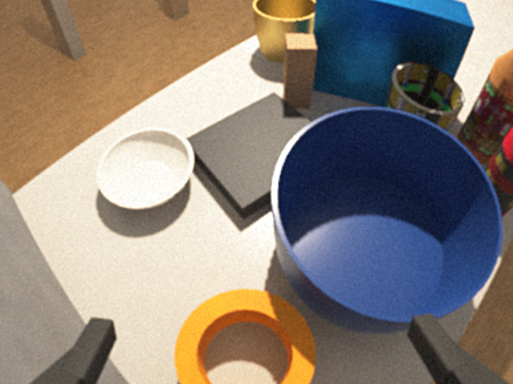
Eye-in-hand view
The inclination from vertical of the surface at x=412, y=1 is 89°.
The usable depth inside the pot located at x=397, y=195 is 0.097 m.
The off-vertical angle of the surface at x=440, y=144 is 2°.
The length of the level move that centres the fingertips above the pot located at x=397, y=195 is 0.168 m.
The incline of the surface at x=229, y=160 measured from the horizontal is 0°.
